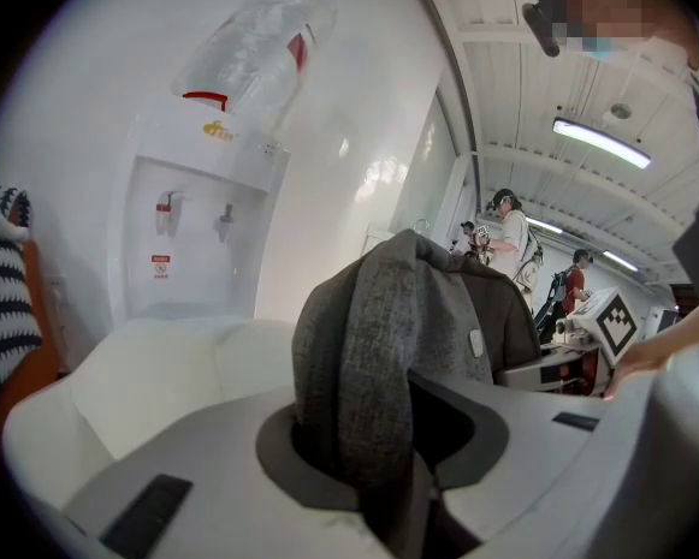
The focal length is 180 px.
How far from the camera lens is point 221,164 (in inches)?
9.74

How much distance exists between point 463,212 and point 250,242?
3.99 metres

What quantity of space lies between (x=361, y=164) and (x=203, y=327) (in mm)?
955

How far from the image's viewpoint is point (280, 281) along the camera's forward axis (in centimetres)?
78.4

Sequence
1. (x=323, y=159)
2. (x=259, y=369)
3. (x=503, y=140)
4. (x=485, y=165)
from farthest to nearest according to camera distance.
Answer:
(x=485, y=165) > (x=503, y=140) > (x=323, y=159) > (x=259, y=369)

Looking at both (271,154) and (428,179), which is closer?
(271,154)

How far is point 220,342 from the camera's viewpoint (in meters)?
0.25

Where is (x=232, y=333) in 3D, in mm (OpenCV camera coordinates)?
(-193, 88, 269)

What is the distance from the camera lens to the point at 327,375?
0.08m

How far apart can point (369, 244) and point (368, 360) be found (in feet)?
3.46

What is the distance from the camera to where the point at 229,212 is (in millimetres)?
295

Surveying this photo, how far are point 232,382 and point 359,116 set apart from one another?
108.5cm

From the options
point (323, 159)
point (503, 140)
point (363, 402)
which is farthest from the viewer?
point (503, 140)

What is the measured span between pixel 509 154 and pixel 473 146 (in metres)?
0.58

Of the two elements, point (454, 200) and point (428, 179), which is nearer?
point (428, 179)

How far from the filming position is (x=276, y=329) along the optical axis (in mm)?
327

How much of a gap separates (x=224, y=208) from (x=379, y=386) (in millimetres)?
364

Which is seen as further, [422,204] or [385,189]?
[422,204]

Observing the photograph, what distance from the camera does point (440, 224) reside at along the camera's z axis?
251.3 centimetres

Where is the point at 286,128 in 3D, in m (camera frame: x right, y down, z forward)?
(-0.236, -0.543, 0.535)

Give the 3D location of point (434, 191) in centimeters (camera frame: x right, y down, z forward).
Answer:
(106.0, -112.3, 202.2)

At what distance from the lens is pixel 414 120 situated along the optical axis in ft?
3.29

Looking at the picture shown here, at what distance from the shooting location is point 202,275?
304mm
